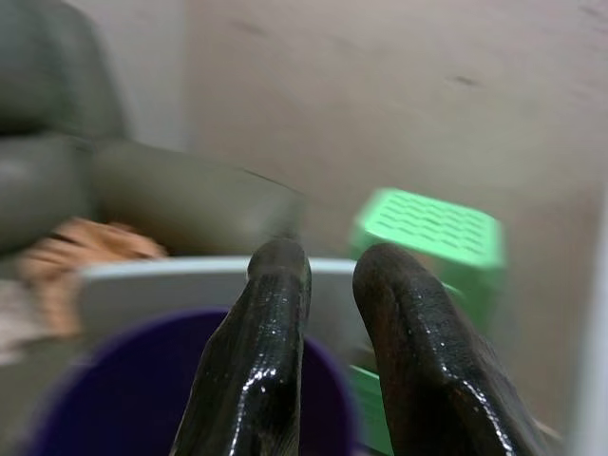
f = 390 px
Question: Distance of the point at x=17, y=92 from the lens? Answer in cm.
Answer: 82.7

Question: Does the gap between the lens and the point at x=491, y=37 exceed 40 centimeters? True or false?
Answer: true

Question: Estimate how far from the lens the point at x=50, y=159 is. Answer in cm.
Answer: 88.3

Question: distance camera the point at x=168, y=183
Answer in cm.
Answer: 86.7

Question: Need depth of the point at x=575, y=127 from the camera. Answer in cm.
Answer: 78.9

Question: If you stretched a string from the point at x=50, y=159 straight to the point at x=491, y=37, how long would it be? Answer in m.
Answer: 1.019

